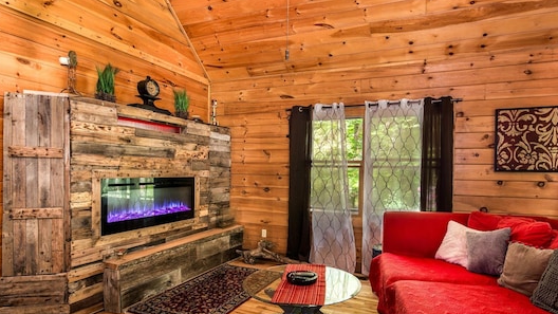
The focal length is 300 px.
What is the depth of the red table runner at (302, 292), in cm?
195.5
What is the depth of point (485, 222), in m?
2.79
